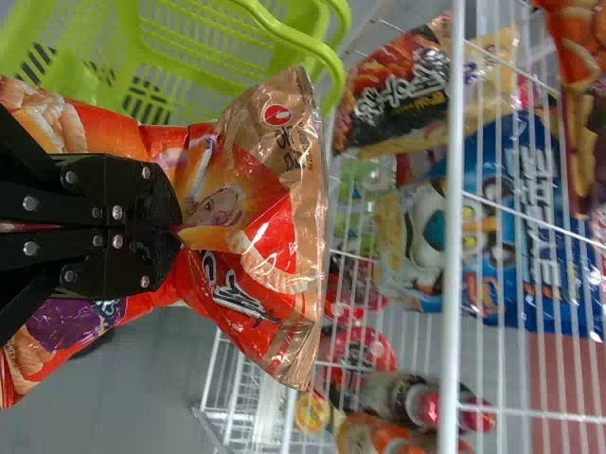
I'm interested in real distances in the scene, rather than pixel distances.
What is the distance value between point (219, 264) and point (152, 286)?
0.029 m

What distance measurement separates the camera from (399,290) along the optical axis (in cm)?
55.4

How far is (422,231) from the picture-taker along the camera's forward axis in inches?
20.86

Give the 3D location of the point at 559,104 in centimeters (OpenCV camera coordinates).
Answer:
(28.2, -13.5, 41.4)

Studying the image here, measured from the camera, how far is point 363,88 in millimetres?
566

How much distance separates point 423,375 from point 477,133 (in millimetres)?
336

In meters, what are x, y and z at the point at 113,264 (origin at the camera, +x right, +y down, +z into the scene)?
(-0.070, 0.014, 0.135)

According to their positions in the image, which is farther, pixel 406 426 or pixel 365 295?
pixel 365 295

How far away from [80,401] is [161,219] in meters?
1.071

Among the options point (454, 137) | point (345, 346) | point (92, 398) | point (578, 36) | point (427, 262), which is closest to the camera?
point (454, 137)

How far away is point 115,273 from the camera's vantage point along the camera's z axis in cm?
13.6

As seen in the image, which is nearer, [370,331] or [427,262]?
[427,262]

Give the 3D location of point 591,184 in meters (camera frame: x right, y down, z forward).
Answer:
(0.281, -0.040, 0.366)

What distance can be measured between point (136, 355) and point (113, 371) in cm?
7.0

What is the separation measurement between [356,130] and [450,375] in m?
0.407

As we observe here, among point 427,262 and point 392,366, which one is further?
point 392,366

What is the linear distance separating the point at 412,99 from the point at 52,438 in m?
1.134

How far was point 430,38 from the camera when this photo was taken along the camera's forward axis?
0.515 meters

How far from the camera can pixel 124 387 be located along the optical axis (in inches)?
40.66

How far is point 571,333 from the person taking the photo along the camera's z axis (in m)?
0.401

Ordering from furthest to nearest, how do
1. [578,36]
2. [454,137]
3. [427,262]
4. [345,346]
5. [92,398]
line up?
[92,398], [345,346], [427,262], [578,36], [454,137]

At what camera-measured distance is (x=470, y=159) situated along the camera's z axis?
1.612 feet

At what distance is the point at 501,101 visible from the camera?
1.698 ft
